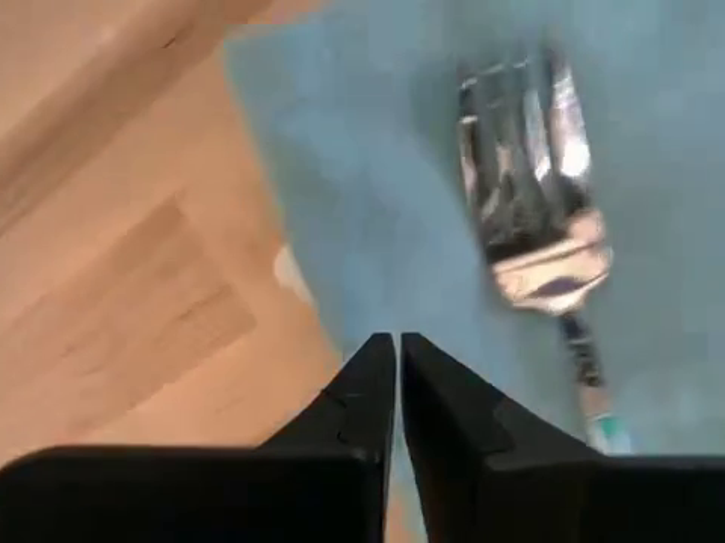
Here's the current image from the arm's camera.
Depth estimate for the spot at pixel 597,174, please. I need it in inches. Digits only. 4.7
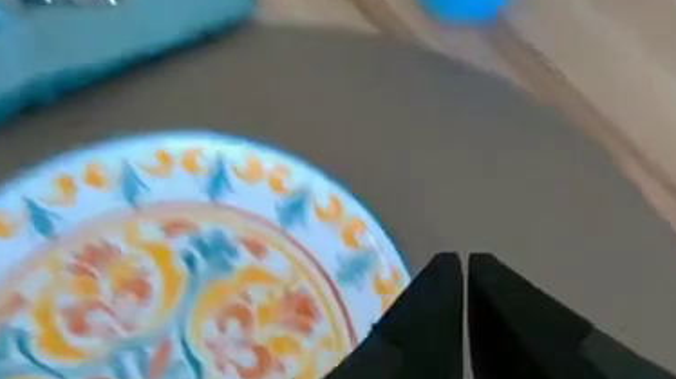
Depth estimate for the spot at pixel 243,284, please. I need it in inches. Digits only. 8.9
